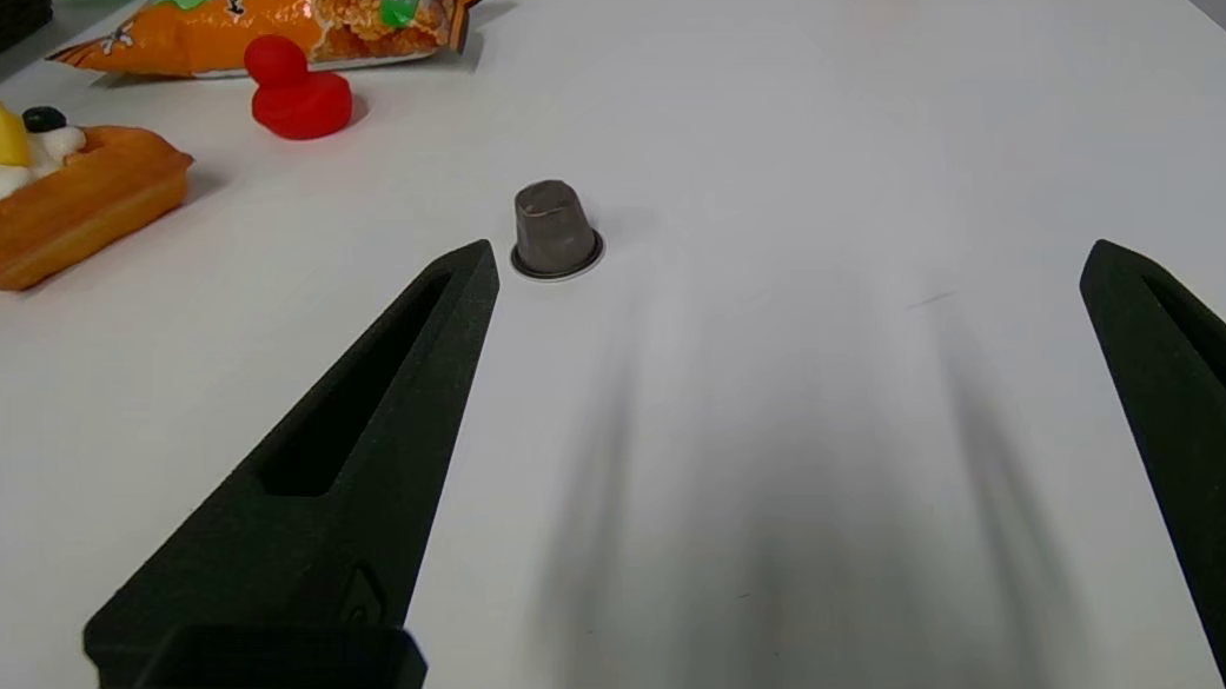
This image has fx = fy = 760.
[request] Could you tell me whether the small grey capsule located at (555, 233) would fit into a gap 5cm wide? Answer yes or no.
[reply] Yes
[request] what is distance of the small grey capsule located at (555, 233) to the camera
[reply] 28.3cm
